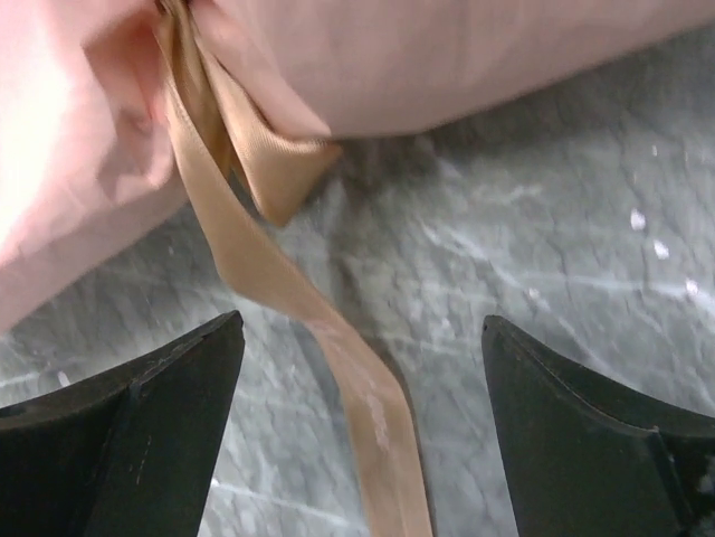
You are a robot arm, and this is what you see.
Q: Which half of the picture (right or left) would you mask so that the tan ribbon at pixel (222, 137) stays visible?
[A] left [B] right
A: [B] right
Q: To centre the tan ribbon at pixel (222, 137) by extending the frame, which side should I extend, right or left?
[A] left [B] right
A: [A] left
